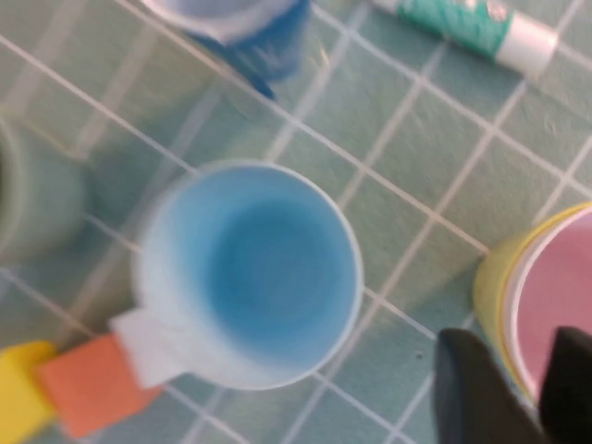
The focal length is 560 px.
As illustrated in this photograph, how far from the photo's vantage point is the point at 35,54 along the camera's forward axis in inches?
11.44

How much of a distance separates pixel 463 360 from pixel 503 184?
18.9cm

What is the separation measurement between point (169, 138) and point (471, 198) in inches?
6.02

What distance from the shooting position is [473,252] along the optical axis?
272 millimetres

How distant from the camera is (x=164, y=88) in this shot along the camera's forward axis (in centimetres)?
28.8

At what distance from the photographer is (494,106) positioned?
0.880ft

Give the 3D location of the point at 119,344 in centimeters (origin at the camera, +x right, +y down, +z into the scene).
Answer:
(-8.0, 5.2, 25.5)

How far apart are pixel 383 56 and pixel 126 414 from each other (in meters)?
0.202

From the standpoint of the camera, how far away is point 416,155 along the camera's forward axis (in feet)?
0.909

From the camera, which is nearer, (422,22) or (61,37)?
(422,22)

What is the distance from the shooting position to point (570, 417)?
10.5 cm

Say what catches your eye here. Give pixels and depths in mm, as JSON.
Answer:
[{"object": "light blue cup", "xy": [251, 272], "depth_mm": 271}]

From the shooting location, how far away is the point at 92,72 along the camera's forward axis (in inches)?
11.46

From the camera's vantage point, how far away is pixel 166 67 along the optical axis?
287 mm

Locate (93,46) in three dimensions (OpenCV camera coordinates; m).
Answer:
(-0.104, -0.094, 0.291)

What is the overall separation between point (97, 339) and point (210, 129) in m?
0.115

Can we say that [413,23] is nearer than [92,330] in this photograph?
Yes

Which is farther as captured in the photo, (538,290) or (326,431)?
(326,431)
